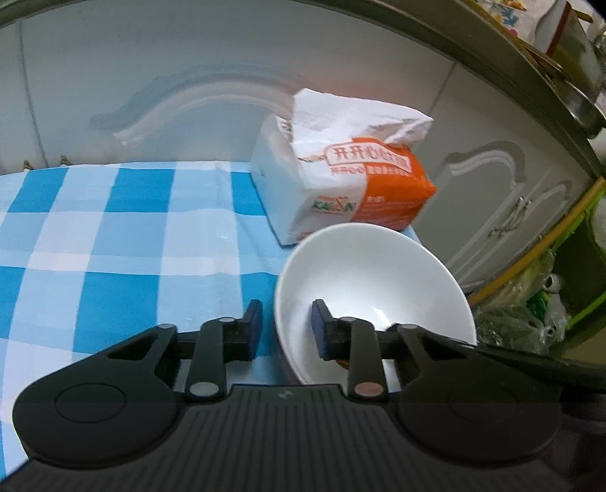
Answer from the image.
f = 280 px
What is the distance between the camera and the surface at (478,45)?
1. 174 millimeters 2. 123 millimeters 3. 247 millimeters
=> 1. 174 millimeters
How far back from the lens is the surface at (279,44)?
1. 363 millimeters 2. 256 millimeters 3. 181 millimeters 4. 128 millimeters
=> 3. 181 millimeters
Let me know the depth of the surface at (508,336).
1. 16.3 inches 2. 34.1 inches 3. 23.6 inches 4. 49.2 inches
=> 3. 23.6 inches
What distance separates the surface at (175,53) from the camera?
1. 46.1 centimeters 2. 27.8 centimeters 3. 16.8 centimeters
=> 3. 16.8 centimeters
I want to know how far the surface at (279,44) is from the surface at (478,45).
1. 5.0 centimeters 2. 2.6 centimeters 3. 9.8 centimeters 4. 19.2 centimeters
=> 4. 19.2 centimeters
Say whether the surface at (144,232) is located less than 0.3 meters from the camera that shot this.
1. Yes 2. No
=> 1. Yes
